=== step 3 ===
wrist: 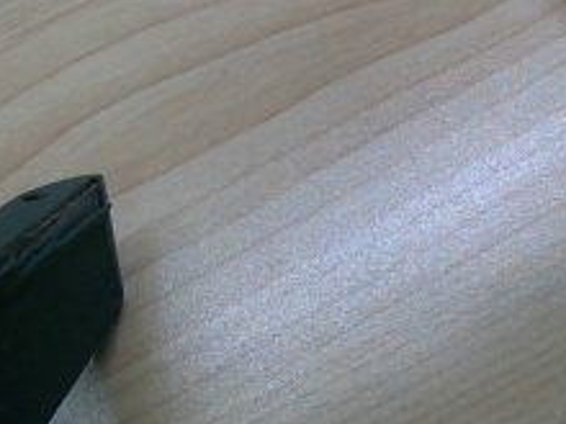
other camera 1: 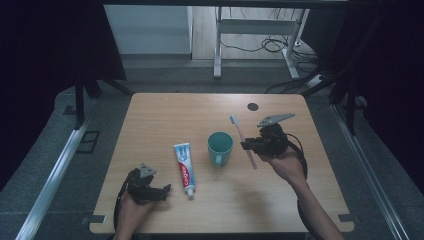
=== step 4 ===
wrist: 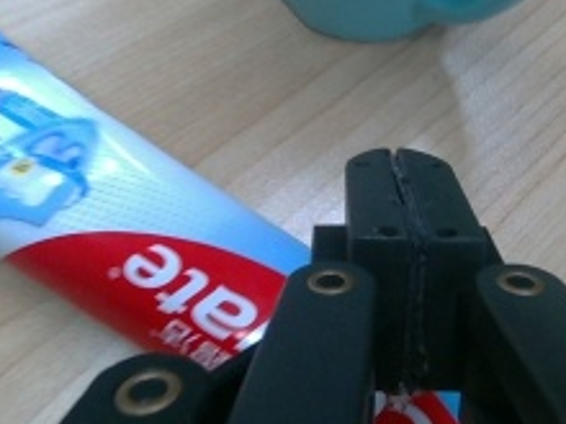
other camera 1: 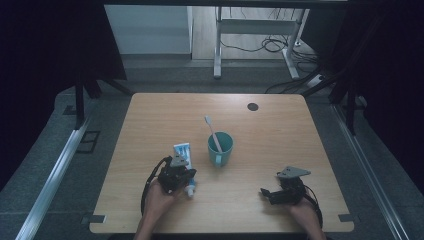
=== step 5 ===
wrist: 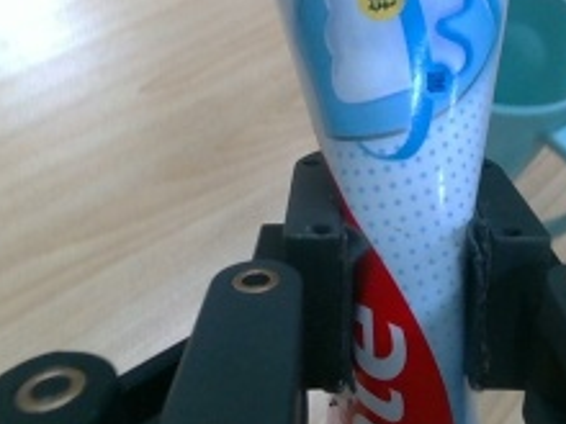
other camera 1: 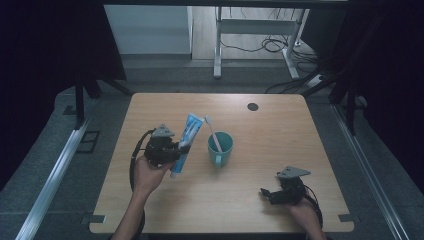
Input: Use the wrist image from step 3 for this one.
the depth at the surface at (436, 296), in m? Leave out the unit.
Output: 0.096
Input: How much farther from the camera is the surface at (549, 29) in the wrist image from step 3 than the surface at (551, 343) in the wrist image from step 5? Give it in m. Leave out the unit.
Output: 0.046
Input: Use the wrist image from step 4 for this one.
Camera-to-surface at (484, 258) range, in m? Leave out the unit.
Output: 0.082
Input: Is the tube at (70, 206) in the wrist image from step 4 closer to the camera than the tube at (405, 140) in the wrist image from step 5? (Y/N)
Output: N
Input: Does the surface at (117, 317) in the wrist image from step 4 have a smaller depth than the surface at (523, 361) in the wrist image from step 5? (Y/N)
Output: N
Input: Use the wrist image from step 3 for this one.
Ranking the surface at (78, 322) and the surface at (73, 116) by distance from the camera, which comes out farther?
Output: surface at (73, 116)
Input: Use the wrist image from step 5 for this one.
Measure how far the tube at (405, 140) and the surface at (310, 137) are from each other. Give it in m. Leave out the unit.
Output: 0.212
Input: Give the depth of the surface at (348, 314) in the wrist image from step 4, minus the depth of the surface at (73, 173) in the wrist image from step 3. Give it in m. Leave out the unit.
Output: -0.042
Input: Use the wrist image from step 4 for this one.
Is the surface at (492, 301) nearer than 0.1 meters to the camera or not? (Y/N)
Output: Y
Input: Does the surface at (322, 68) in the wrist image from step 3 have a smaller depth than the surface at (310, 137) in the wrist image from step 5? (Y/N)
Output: Y
